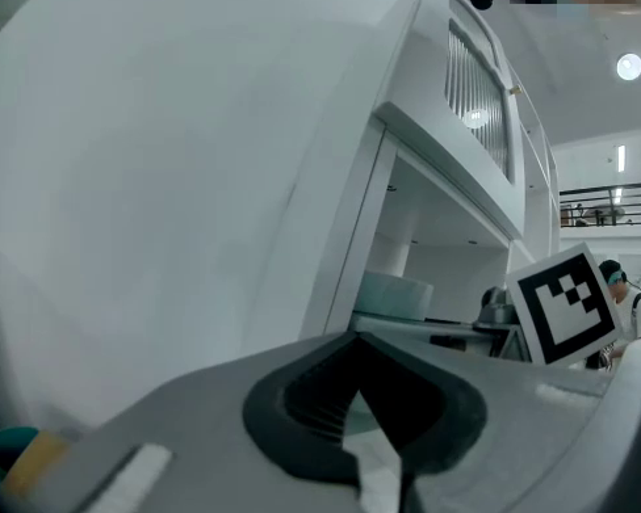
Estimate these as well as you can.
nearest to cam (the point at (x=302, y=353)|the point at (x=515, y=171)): the point at (x=302, y=353)
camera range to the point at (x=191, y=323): 11.7 in
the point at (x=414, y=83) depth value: 4.4 in
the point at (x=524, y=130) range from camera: 10.1 in
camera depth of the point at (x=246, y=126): 11.7 in
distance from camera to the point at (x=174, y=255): 11.1 in
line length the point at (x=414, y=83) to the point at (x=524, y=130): 17.6 in
